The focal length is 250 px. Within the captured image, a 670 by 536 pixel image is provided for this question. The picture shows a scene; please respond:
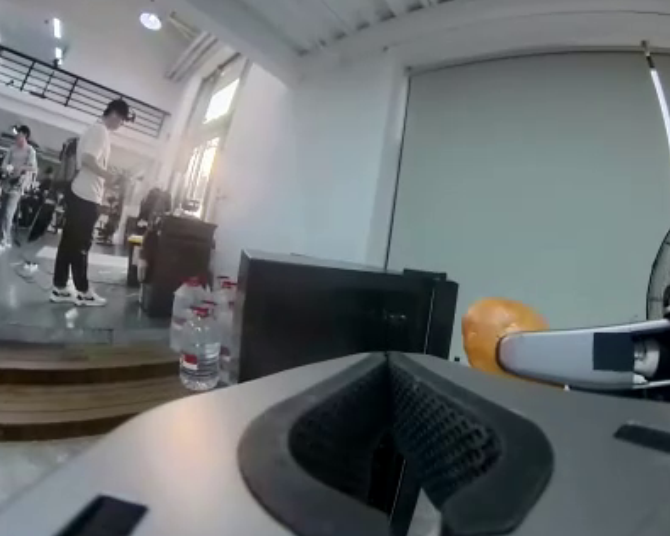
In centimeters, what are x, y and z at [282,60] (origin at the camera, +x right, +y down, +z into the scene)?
(-62.0, -204.6, 210.9)

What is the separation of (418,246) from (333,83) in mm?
1689

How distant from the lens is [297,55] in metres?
2.185

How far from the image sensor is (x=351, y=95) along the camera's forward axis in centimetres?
185.0

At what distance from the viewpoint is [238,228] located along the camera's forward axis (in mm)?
2707

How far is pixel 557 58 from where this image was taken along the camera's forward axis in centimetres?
101.2

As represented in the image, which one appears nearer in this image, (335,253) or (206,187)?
(335,253)

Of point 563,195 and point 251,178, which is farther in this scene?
point 251,178

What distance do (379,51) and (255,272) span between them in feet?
7.555

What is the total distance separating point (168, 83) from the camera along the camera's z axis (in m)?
5.322

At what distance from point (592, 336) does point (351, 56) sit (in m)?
2.666

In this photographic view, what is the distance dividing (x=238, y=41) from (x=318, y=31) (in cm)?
75.0

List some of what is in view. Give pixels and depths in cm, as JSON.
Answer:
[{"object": "food", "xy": [497, 324], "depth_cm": 15.7}, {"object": "fridge", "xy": [338, 318], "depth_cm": 50.5}]

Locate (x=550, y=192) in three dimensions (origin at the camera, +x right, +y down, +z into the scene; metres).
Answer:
(1.275, -0.423, 1.151)

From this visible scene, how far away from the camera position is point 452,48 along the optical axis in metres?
1.410

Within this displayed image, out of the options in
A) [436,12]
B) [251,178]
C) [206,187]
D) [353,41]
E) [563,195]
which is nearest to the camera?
[563,195]

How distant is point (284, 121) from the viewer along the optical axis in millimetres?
2381

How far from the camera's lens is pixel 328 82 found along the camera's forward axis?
204.8 cm
